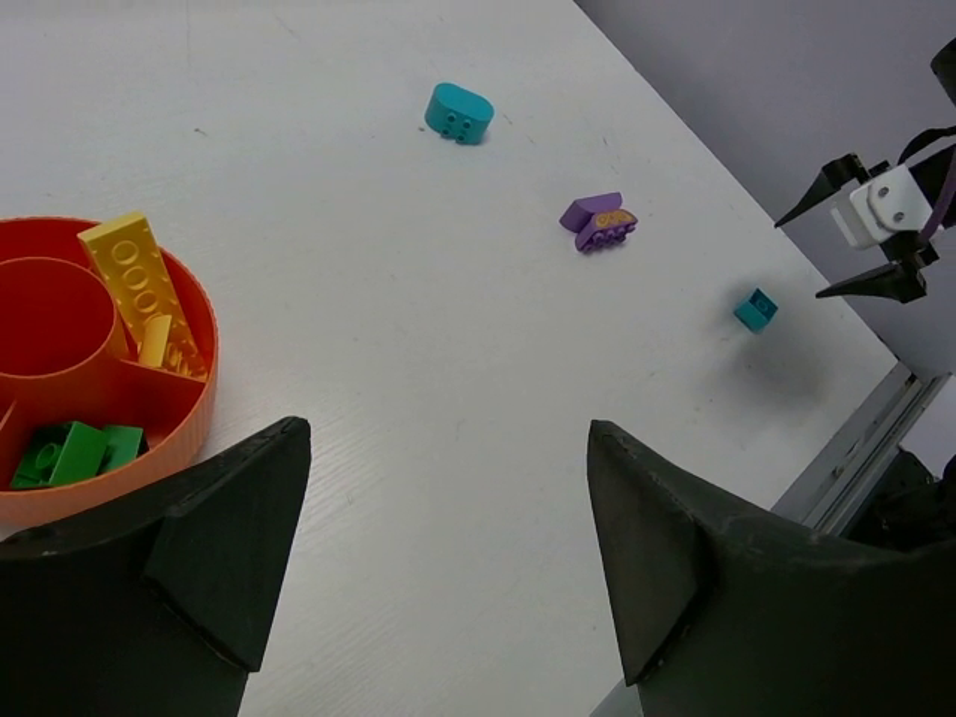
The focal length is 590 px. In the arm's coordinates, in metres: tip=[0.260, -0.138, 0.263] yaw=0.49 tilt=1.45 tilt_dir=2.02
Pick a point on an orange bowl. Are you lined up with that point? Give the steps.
Orange bowl: at (57, 344)
Spot straight below the gripper: (308, 598)
Gap right in the image ≈ -0.159 m
Gap up in the image ≈ 0.108 m
Image right, in the arm's axes = (cos(yaw), sin(yaw)) = (cos(0.49), sin(0.49)) = (0.882, 0.471)
Image up, in the arm's axes = (-sin(yaw), cos(yaw)) = (-0.471, 0.882)
Move = gap right × image right + gap up × image up = -0.159 × (0.882, 0.471) + 0.108 × (-0.471, 0.882) = (-0.191, 0.020) m
New position = tip + move = (0.260, -0.138) + (-0.191, 0.020) = (0.069, -0.118) m
Distance to move = √((-0.191)² + 0.020²) = 0.192 m
Lined up (within 0.02 m)? 0.192 ≥ 0.02, so no
